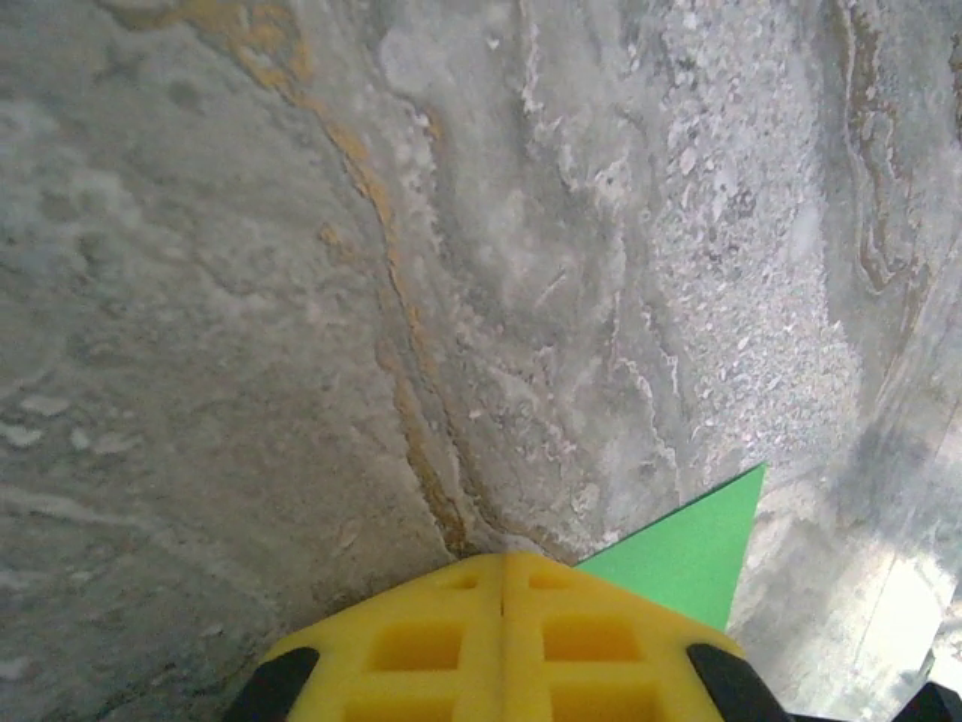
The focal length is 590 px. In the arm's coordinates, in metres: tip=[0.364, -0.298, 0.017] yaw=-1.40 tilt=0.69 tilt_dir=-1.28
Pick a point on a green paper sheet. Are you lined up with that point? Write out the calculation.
Green paper sheet: at (683, 560)
Going straight down, the gripper lands at: (493, 580)
Gap right in the image ~ 0.057 m
Gap up in the image ~ -0.027 m, ignoring height (the point only appears above the landing spot because of the viewpoint)
Image right, in the arm's axes = (cos(yaw), sin(yaw)) = (cos(-1.40), sin(-1.40)) = (0.170, -0.985)
Image up, in the arm's axes = (-sin(yaw), cos(yaw)) = (0.985, 0.170)
Move = gap right * image right + gap up * image up = 0.057 * (0.170, -0.985) + (-0.027) * (0.985, 0.170) = (-0.017, -0.061) m
New position = tip + move = (0.364, -0.298) + (-0.017, -0.061) = (0.347, -0.359) m
Length of the move = sqrt((-0.017)**2 + (-0.061)**2) = 0.063 m
Lined up (within 0.02 m)? 0.063 >= 0.02, so no
